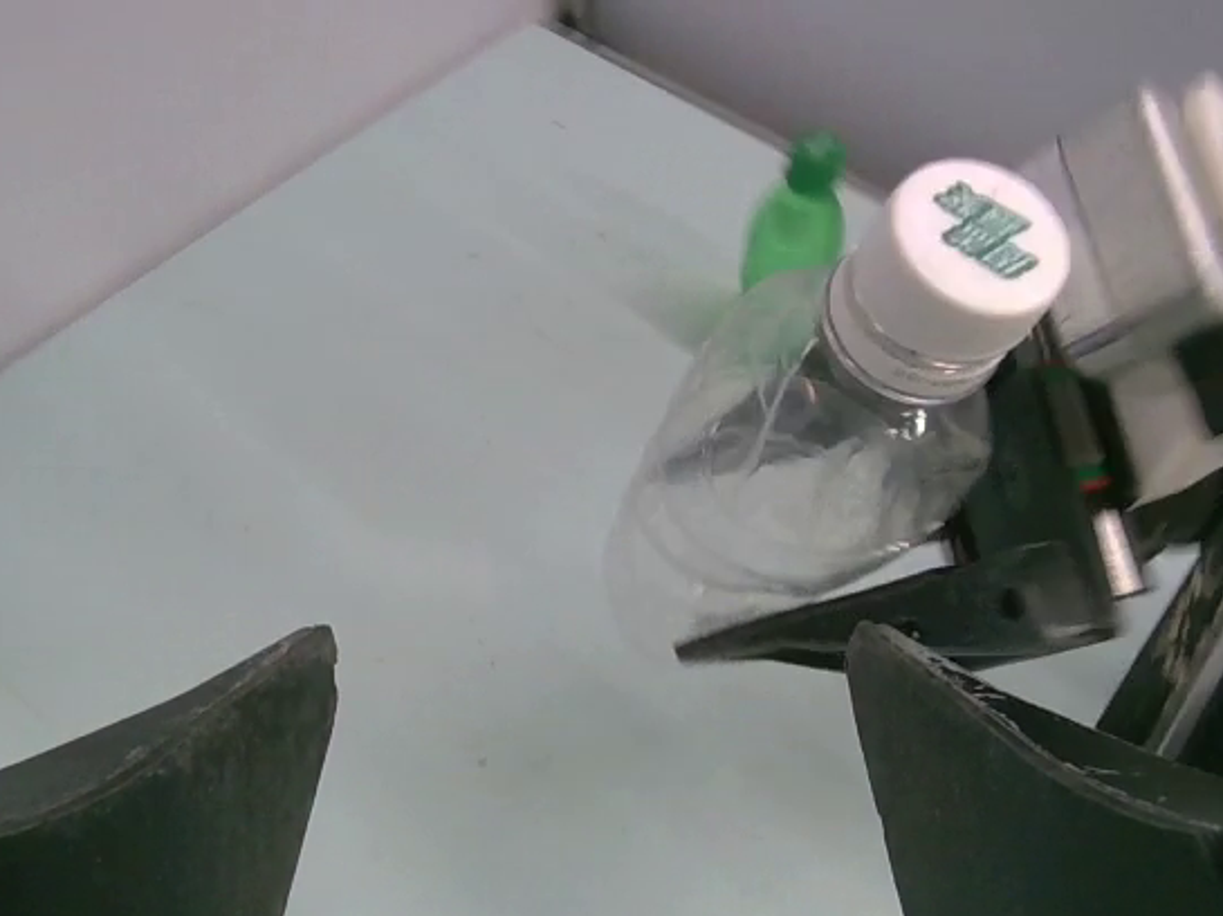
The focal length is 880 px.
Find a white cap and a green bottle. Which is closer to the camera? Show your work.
White cap: pixel (957, 270), depth ≈ 13.0 cm
Green bottle: pixel (797, 230), depth ≈ 52.0 cm
Comparison: 13.0 < 52.0
Answer: white cap
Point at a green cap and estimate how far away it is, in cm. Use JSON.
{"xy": [815, 158], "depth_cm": 47.9}
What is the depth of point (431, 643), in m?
0.514
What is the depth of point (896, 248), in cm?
13.2
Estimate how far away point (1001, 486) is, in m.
0.200
